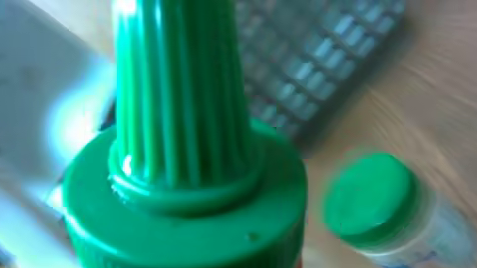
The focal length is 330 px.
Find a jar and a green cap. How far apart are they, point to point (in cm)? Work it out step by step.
Jar: pixel (388, 215), depth: about 18.7 cm
Green cap: pixel (373, 197), depth: about 19.6 cm
Difference across the image: about 1.1 cm
Depth difference = 19.6 - 18.7 = 0.9 cm
Distance = sqrt(difference across the image^2 + depth difference^2) = sqrt(1.1^2 + 0.9^2) = 1.4 cm
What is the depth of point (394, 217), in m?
0.187
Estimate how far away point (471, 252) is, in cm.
19.9
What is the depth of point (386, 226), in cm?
18.9
